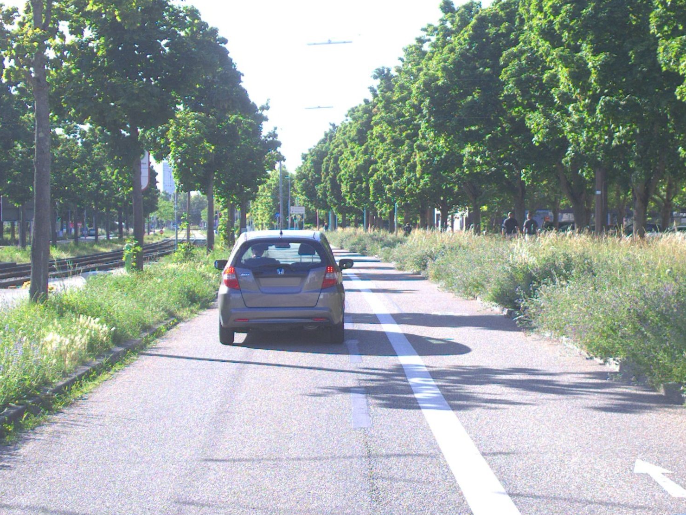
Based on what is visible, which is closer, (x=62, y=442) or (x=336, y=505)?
(x=336, y=505)

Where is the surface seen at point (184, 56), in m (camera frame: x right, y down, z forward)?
(-3.21, -4.02, 32.15)

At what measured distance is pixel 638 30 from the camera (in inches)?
1616

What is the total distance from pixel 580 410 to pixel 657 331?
295cm

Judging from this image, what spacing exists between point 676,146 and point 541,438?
43.2 meters

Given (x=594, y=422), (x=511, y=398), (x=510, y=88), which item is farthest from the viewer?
(x=510, y=88)

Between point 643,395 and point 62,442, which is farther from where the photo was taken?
point 643,395

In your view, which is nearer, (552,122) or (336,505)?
(336,505)

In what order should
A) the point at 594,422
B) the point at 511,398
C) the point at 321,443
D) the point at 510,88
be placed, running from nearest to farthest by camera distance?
the point at 321,443
the point at 594,422
the point at 511,398
the point at 510,88

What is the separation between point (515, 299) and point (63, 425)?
509 inches

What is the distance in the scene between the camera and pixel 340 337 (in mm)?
22153

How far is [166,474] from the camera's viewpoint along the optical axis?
10.2 meters

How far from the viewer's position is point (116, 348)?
18624 millimetres

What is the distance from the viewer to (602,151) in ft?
186

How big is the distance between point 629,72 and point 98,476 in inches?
1230

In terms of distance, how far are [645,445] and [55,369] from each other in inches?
234

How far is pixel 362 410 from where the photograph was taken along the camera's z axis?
44.4ft

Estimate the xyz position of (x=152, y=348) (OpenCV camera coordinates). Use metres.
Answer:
(-2.41, 1.15, 20.14)

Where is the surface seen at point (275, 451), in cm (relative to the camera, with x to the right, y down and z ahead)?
(-48, 136, 1125)

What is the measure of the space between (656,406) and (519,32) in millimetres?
52178

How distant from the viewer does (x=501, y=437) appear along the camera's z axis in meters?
11.6

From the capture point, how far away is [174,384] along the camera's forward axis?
15812mm

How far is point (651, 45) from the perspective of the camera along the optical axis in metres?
39.0
